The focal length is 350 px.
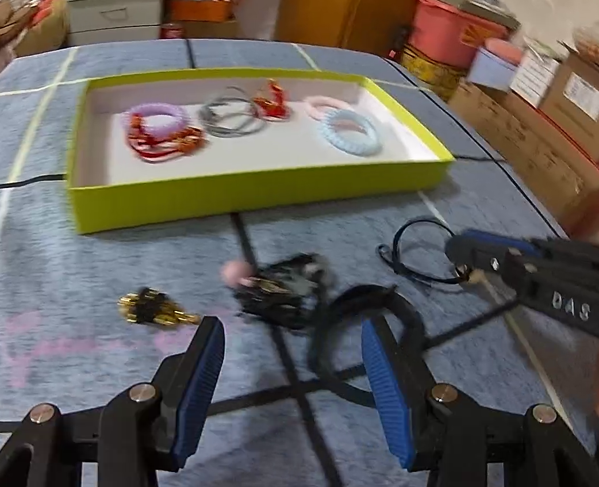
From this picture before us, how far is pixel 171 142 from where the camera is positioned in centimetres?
23.7

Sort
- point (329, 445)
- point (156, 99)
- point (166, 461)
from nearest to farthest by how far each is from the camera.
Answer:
point (166, 461) → point (329, 445) → point (156, 99)

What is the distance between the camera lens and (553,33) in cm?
78.5

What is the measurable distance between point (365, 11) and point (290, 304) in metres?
1.154

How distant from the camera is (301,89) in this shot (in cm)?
32.5

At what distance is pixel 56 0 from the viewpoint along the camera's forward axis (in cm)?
85.3

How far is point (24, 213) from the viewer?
0.170 meters

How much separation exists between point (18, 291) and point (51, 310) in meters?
0.024

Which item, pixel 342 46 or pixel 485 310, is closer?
pixel 485 310

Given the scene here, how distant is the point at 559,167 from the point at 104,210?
76.3 cm

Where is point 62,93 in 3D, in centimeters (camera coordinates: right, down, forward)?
(-23.1, -14.5, 26.6)

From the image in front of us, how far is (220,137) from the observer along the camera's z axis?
0.851 ft

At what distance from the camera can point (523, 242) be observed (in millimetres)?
187

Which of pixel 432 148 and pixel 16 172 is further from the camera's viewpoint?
pixel 432 148

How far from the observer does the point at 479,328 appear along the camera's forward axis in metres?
0.194

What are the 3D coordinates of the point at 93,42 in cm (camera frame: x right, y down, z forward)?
(-79.2, -77.2, 103.0)

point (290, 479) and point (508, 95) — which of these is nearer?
point (290, 479)

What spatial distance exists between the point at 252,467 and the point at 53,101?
33.5 centimetres

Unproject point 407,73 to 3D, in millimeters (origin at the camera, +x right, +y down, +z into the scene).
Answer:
(172, -266, 493)

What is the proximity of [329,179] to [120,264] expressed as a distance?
0.440ft

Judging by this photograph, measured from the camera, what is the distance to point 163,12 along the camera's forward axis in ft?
3.991

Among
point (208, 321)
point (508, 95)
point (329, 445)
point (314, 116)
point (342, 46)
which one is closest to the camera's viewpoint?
point (208, 321)

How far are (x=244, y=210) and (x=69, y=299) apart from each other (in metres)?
0.114
